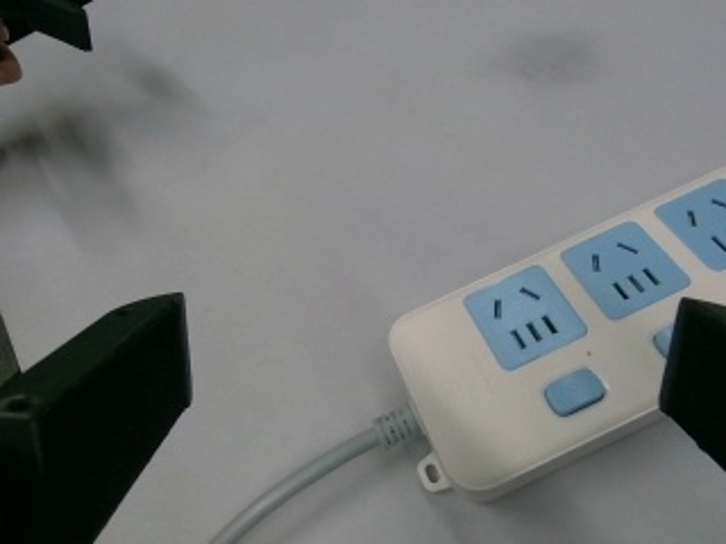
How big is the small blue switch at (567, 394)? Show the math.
Real span ≈ 2.0 cm
Edge pixels: (548, 405), (600, 378)
Apparent span = √((600 − 548)² + (405 − 378)²) = 59 px
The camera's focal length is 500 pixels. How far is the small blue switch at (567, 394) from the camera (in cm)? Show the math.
Distance from the camera = focal length × real span ÷ apparent span = 500 × 2.0 ÷ 59 = 16.9 cm
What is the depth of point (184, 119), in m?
0.35
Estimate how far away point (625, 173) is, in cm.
24.2
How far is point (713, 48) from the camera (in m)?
0.27
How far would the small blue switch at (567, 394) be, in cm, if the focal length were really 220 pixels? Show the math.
Distance from the camera = focal length × real span ÷ apparent span = 220 × 2.0 ÷ 59 = 7.5 cm
